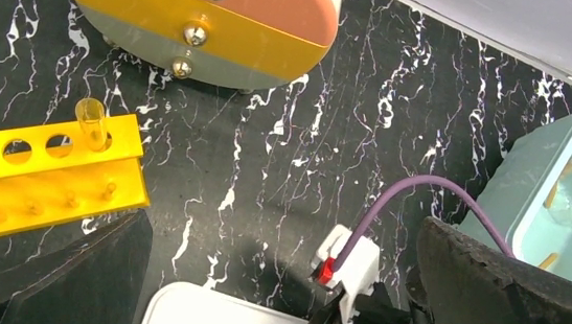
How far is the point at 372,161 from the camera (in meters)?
0.596

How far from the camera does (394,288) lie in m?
0.570

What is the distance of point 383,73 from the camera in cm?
63.0

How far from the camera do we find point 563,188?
69.1cm

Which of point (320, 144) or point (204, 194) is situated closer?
point (204, 194)

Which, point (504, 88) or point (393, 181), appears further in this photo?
point (504, 88)

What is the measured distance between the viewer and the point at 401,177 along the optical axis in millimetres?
608

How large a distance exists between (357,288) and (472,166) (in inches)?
14.31

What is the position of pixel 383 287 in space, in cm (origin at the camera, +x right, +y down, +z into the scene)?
(9.2, 11.9, 42.3)

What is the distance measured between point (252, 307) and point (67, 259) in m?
0.421

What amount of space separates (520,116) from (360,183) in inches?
12.56

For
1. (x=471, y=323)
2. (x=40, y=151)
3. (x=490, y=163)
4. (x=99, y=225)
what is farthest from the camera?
(x=490, y=163)

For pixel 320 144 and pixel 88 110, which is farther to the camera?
pixel 320 144

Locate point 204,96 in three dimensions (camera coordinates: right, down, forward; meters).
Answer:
(-0.095, -0.076, 0.530)

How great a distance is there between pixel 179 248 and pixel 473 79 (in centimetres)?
50.0

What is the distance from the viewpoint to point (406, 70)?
2.118 feet

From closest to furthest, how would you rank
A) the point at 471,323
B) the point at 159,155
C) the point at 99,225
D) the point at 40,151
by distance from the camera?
the point at 471,323 < the point at 40,151 < the point at 99,225 < the point at 159,155

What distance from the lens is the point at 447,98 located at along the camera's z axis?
66.2cm

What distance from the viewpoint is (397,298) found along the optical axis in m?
0.570

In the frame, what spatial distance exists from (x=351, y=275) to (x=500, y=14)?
527 mm

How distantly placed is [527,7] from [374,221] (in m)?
0.399

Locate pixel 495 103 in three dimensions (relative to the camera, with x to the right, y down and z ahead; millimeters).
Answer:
(323, -90, 695)

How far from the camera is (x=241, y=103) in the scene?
21.48 inches
